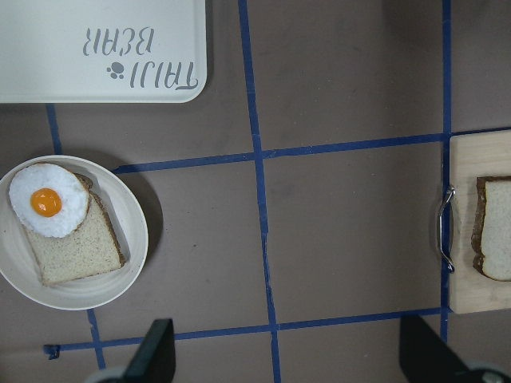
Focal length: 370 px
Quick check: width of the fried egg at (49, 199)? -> approximately 0.095 meters
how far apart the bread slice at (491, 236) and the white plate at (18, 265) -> approximately 0.599 meters
